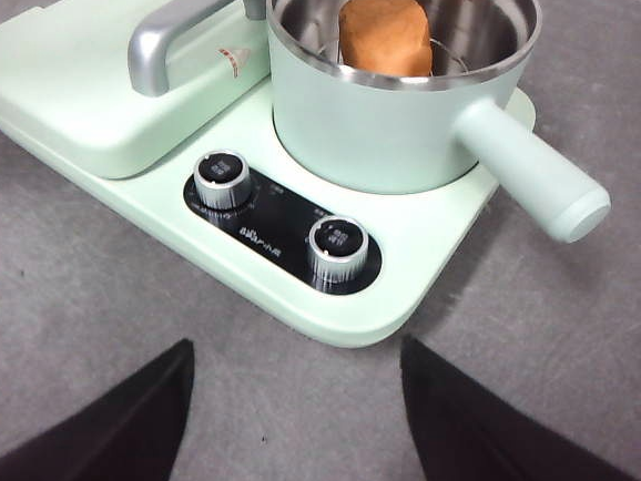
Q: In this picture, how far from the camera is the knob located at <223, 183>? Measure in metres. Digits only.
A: 0.295
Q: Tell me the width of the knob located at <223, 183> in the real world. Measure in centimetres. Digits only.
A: 3.2
